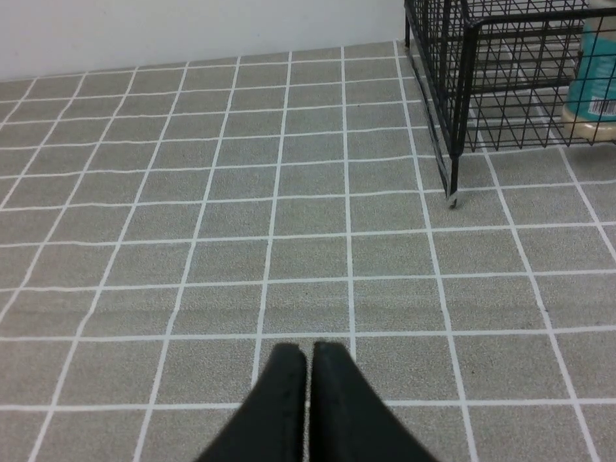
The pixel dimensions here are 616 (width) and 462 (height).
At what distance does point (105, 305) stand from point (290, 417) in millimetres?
308

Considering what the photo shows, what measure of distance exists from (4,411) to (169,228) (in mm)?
162

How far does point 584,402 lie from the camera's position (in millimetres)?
290

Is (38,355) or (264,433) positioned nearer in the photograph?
(264,433)

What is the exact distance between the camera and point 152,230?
424 mm

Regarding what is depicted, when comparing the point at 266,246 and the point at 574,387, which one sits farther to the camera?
the point at 266,246

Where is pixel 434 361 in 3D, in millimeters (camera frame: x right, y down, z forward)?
(67, 69, 314)

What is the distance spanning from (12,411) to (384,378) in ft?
0.65

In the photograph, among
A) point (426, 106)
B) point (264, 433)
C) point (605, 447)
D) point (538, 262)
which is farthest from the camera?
point (426, 106)

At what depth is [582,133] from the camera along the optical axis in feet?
1.51

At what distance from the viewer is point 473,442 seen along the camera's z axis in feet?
0.91

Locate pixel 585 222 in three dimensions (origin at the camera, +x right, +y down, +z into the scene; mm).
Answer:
(181, -5, 392)

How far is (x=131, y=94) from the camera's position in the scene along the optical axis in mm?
600

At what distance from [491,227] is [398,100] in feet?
0.64

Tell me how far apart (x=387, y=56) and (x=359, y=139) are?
0.17 meters

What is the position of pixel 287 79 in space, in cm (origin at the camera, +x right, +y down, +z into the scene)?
(-2.1, -15.3, 59.7)

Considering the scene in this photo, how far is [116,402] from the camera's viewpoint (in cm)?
31.1

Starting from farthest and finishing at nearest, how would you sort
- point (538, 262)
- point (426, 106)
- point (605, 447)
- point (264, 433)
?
point (426, 106)
point (538, 262)
point (605, 447)
point (264, 433)

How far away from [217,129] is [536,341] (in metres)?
0.33

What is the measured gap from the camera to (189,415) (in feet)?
0.99

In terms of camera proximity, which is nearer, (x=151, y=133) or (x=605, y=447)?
(x=605, y=447)

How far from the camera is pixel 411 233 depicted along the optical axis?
39.7 centimetres

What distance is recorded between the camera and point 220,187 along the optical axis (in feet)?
1.51
